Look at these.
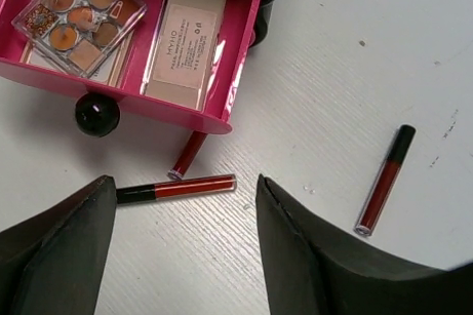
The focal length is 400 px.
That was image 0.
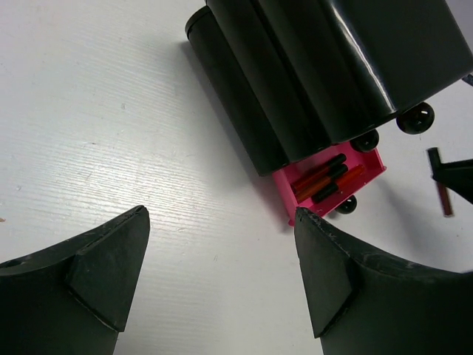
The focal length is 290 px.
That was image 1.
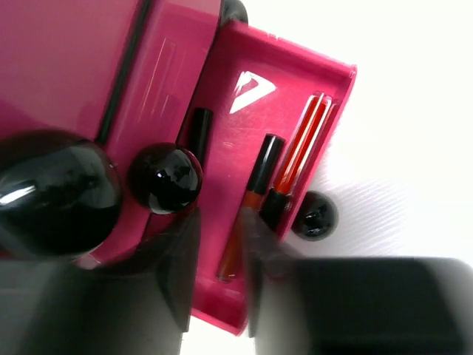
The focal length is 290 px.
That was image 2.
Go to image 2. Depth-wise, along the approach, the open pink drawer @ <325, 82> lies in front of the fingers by 7.1 cm.
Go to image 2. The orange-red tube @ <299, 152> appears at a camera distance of 17.8 cm.
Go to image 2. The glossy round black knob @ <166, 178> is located 4.6 cm from the end effector's fingertips.
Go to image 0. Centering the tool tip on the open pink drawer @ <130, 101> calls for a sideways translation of 4.2 cm to the left.
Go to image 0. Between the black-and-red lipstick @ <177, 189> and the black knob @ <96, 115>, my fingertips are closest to the black knob.
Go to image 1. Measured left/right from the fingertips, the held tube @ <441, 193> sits 29.7 cm to the right.
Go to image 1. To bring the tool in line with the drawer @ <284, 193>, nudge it right.
